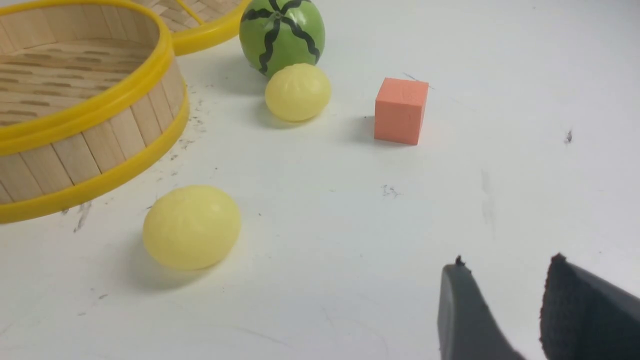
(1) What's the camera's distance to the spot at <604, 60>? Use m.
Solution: It's about 0.420 metres away.
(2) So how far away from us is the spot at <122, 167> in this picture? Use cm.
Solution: About 32.1 centimetres from the camera.
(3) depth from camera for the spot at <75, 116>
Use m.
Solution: 0.282 metres from the camera.
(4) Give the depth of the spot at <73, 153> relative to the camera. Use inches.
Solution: It's roughly 11.5 inches from the lens.
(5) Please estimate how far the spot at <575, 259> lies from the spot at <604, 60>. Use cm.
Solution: About 25.0 centimetres.
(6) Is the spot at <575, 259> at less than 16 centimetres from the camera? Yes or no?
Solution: No
